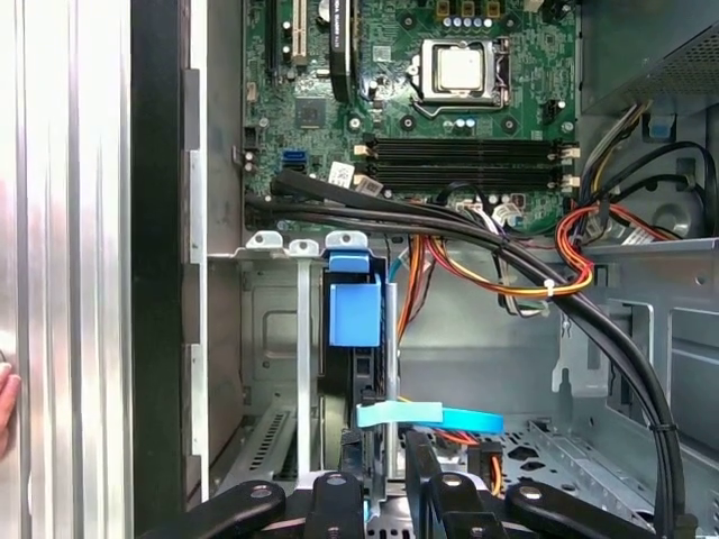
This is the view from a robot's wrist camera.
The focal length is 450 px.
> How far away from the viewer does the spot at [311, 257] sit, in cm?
The depth is 18.7 cm.
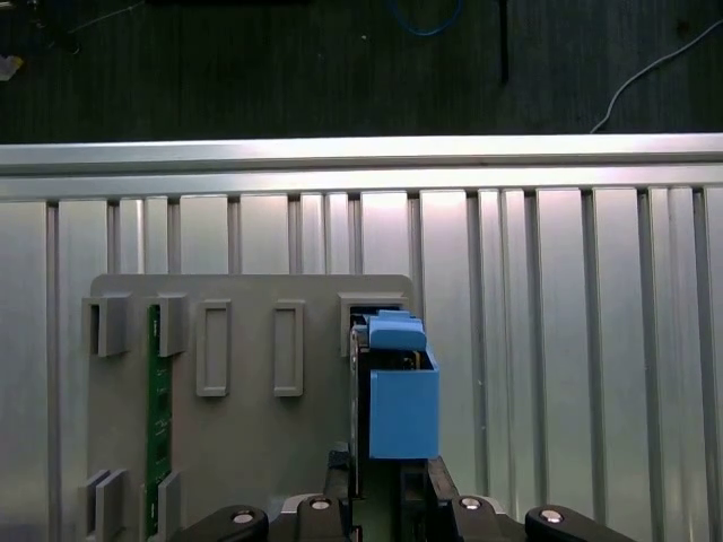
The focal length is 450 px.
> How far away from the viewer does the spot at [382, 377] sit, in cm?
The depth is 12.1 cm.
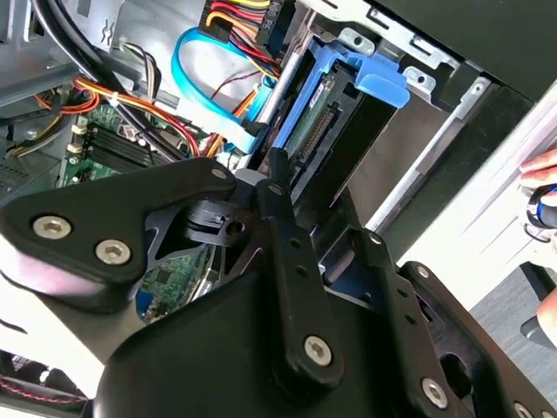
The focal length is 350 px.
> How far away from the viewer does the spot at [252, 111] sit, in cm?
The depth is 24.0 cm.
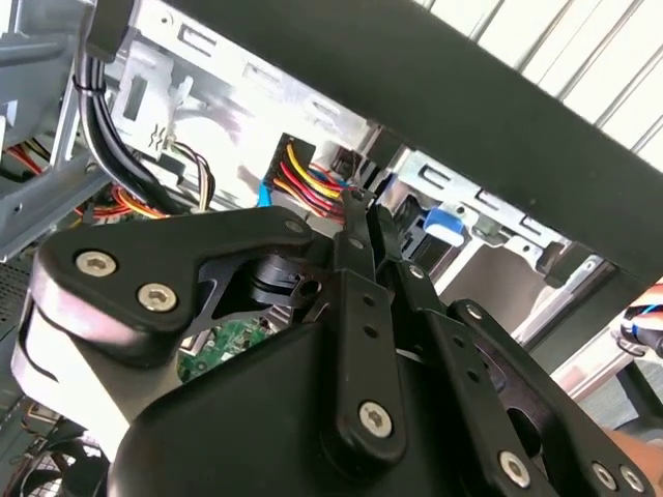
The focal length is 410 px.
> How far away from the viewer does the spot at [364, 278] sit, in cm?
The depth is 10.1 cm.
